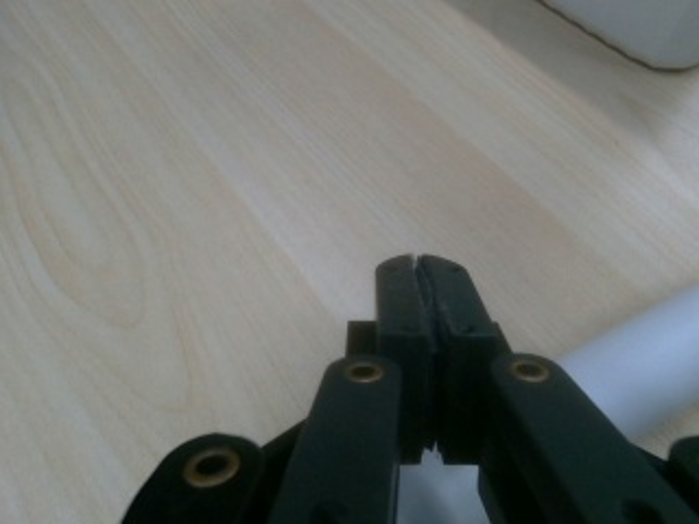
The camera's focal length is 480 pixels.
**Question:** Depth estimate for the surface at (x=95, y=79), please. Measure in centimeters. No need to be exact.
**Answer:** 19

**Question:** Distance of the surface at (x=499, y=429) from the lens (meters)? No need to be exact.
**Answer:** 0.07

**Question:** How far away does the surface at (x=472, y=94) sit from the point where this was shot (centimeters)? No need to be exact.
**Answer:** 19

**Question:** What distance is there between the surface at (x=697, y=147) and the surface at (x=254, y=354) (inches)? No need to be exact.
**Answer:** 7

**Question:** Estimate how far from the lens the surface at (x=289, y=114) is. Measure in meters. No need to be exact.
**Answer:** 0.18

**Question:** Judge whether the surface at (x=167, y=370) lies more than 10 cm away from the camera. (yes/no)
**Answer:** Yes.

